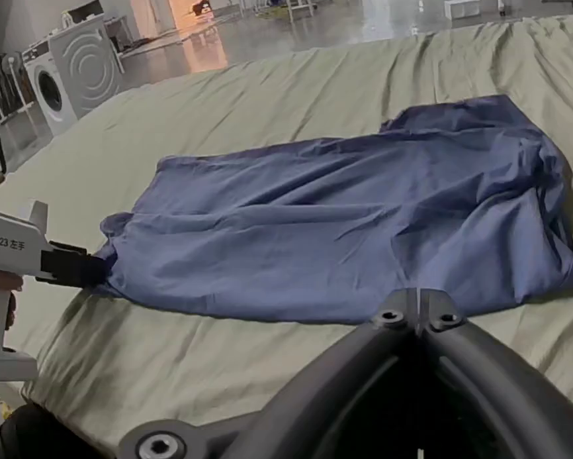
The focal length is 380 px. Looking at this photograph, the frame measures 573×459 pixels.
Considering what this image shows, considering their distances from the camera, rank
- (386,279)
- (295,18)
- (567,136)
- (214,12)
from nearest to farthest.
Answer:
1. (386,279)
2. (567,136)
3. (295,18)
4. (214,12)

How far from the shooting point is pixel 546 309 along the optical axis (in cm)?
26.3

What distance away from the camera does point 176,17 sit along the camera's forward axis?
6.57 meters

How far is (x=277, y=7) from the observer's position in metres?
5.33

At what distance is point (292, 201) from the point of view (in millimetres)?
495

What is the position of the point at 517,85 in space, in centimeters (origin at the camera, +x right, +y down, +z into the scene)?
(40.4, -24.9, 54.1)

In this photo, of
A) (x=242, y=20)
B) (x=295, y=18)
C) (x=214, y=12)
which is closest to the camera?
(x=295, y=18)

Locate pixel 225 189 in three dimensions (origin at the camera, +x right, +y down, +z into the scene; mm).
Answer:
(-93, -56, 576)

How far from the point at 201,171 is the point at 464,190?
437 millimetres

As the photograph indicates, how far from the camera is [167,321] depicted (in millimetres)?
417

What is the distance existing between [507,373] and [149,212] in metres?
0.60

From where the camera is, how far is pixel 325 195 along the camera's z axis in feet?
1.62

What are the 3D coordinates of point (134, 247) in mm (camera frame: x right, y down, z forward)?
(-220, 34, 533)

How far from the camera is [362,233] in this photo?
0.42 m

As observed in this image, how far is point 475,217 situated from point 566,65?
0.49 meters

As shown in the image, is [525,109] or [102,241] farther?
[102,241]

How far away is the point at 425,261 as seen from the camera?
0.35 meters

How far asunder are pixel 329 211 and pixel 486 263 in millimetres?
200

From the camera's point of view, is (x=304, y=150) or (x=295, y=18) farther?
(x=295, y=18)

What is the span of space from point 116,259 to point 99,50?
2748 millimetres

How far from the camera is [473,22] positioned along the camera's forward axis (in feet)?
8.07

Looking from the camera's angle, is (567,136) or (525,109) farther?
(525,109)

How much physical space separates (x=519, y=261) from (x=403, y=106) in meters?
0.41
